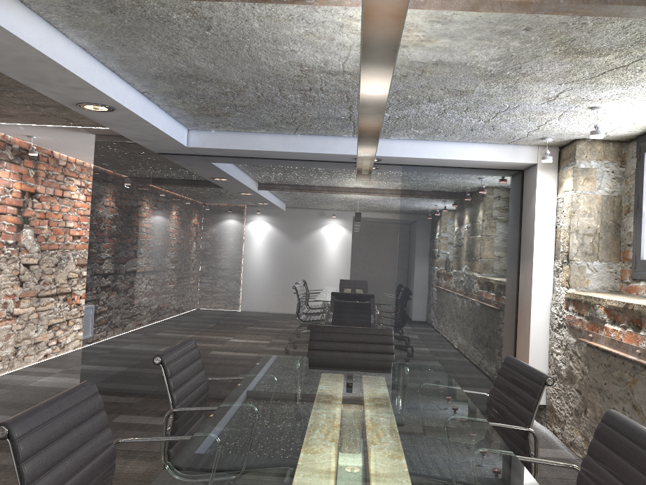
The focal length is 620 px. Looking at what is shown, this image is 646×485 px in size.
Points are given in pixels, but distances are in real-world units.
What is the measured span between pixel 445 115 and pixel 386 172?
131 centimetres

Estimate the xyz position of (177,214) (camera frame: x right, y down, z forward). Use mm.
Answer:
(-1222, -235, 5237)

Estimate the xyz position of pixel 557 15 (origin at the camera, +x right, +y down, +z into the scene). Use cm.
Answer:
(85, -82, 224)

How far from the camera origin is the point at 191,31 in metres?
2.64

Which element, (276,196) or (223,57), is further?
(276,196)

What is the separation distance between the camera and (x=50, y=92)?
10.8ft

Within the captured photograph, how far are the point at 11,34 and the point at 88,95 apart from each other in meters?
0.93

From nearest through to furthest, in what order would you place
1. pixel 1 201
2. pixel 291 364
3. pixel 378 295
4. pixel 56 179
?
pixel 291 364, pixel 1 201, pixel 56 179, pixel 378 295

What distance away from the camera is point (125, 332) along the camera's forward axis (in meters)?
5.24

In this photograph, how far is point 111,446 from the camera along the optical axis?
71.8 inches

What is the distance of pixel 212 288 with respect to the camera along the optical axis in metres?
5.21

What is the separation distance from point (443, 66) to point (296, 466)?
203 cm

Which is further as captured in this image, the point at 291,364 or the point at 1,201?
the point at 1,201

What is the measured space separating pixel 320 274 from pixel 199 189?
1.24 meters

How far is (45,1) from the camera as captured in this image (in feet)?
7.84

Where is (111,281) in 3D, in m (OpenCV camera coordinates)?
(-1.77, 0.32, 5.25)

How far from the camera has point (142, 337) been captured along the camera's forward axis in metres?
5.23

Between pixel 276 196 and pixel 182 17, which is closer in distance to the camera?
pixel 182 17

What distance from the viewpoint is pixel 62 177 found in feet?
15.5

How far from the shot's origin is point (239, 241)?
17.1 feet

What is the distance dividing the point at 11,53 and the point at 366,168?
61.9 inches

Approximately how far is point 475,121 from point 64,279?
130 inches

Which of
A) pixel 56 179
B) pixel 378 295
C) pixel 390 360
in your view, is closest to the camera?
pixel 390 360
